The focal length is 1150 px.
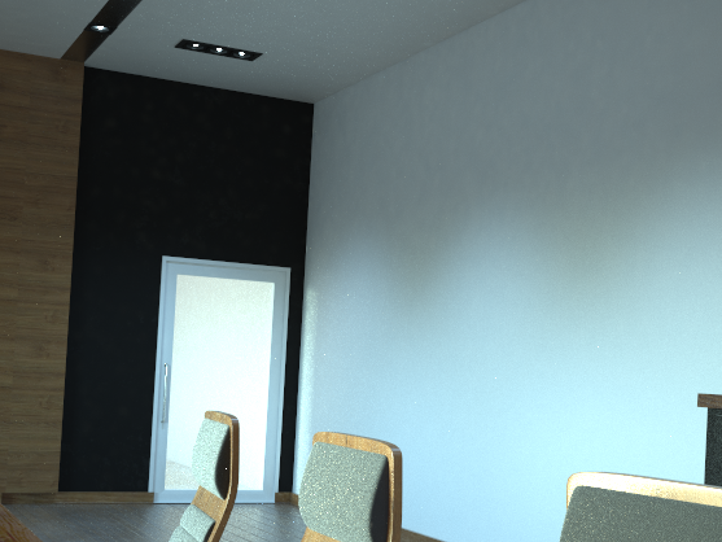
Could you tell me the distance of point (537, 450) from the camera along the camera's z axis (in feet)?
22.8

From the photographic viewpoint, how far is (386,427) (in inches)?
349

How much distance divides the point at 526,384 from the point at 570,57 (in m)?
2.02

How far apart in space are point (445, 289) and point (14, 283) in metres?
3.68

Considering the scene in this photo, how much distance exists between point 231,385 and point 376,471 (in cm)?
838

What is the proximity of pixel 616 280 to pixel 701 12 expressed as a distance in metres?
1.49

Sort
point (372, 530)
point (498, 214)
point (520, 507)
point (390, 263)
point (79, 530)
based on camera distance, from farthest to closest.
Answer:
1. point (390, 263)
2. point (79, 530)
3. point (498, 214)
4. point (520, 507)
5. point (372, 530)

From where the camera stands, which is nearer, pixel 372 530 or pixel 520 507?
pixel 372 530

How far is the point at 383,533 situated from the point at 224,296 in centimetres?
841

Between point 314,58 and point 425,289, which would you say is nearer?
point 425,289

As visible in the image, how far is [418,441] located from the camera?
8373 millimetres

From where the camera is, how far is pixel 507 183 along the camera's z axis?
24.8 ft

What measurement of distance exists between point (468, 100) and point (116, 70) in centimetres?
348

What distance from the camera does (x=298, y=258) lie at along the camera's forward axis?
10.7 meters

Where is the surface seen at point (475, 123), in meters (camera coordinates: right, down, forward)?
(0.79, -1.02, 8.03)

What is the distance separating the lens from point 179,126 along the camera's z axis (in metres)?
10.3

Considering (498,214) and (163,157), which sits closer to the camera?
(498,214)

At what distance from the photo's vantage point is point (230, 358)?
10.4m

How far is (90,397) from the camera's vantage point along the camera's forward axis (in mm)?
9808

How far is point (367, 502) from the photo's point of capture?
6.84ft

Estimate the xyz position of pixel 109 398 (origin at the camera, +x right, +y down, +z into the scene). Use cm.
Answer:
(-216, 110, 987)

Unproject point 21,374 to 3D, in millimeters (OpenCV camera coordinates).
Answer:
(-2788, 851, 9484)

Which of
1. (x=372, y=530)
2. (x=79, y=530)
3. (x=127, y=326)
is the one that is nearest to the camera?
(x=372, y=530)
